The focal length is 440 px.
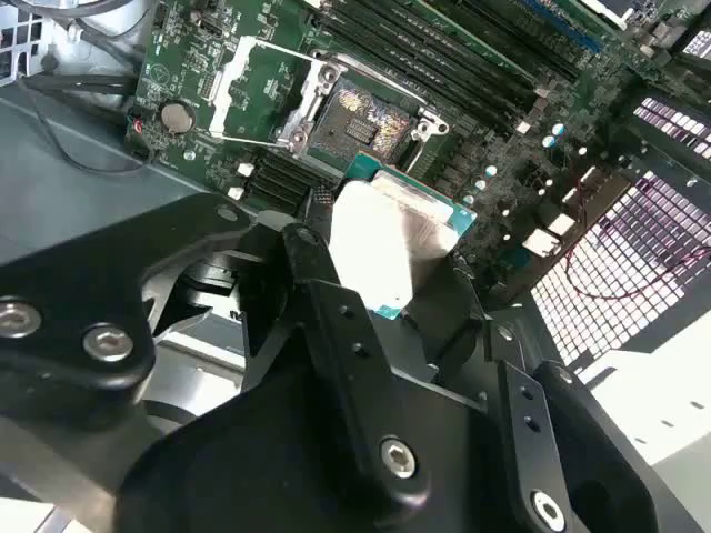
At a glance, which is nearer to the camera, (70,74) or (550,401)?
(550,401)

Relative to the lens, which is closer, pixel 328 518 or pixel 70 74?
pixel 328 518

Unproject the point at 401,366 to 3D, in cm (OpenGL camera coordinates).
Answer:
(3.2, -6.7, -28.9)

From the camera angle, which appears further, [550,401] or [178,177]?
[178,177]

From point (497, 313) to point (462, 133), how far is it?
5.17 inches

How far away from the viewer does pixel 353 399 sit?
67 mm

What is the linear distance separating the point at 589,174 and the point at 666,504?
262 mm

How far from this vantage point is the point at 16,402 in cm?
5.3

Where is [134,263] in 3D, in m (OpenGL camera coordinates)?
(-0.037, 0.000, -0.075)

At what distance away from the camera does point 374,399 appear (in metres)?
0.069

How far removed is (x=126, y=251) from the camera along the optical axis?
0.077 m

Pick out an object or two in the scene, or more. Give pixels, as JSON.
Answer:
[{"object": "thin lever wire", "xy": [250, 140]}]

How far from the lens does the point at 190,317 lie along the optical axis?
0.097 m

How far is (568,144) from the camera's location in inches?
11.81

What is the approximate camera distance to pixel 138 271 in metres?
0.074

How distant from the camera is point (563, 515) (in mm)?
66

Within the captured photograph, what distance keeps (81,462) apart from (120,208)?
0.249 meters
